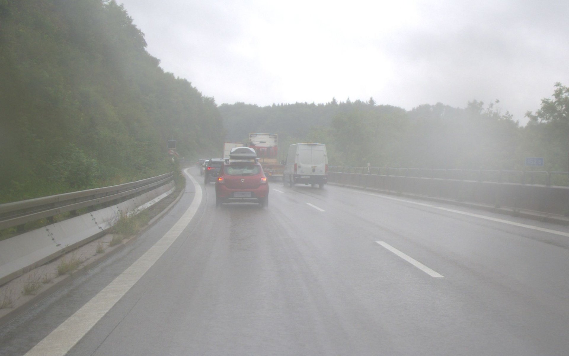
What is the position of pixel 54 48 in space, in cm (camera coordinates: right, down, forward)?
(-1128, -616, 5011)

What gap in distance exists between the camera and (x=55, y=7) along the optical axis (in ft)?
218

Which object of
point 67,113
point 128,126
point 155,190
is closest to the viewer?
point 155,190

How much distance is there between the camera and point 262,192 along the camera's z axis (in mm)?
31609

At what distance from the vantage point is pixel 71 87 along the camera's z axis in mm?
43704

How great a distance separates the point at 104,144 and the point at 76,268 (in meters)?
29.2

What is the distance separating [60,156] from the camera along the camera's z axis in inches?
1302

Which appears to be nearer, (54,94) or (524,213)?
(524,213)

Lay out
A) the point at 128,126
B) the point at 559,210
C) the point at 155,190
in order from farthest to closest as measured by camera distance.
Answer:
the point at 128,126, the point at 155,190, the point at 559,210

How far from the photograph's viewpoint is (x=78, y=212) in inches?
763

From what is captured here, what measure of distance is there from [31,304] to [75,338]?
1308mm

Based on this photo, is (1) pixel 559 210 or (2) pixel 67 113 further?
(2) pixel 67 113

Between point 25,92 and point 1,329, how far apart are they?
2934 centimetres

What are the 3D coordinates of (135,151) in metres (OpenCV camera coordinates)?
(-7.17, -1.09, 49.59)

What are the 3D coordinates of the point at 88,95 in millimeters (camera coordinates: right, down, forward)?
(-10042, -4036, 52594)

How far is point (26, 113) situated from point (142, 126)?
89.6ft

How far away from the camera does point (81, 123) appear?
37098 millimetres

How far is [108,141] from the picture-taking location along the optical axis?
4187cm

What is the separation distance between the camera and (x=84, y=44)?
225 ft

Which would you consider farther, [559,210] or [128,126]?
[128,126]

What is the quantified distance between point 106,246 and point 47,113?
21.7 meters

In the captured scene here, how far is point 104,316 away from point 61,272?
2954 mm

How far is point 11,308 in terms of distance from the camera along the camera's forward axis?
973cm
